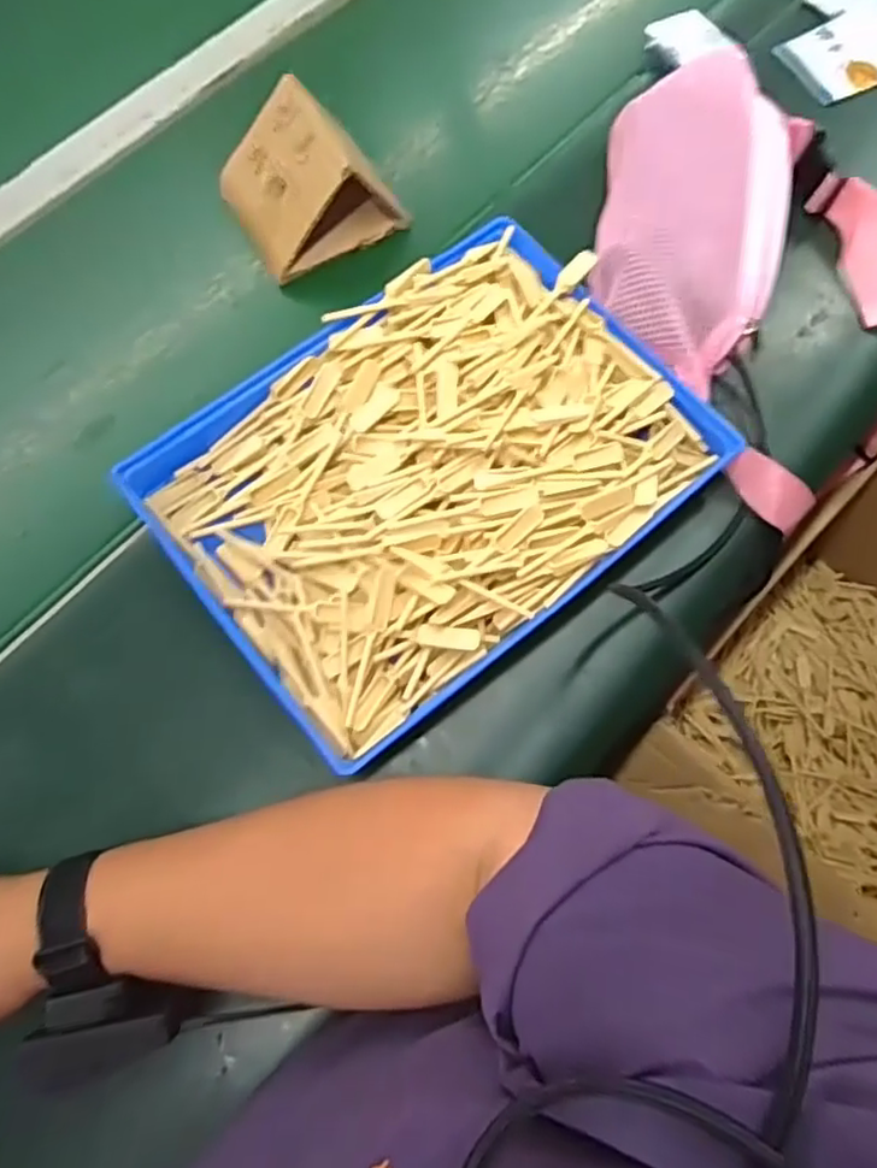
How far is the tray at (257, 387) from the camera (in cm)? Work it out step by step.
Edge pixels: (224, 634), (616, 322)
Actual size ≈ 30.9 cm
Apparent size = √((616 - 224)² + (634 - 322)²) = 501 px
Focal length ≈ 740 px
Depth = focal length · actual size / apparent size = 740 · 30.9 / 501 = 45.6 cm
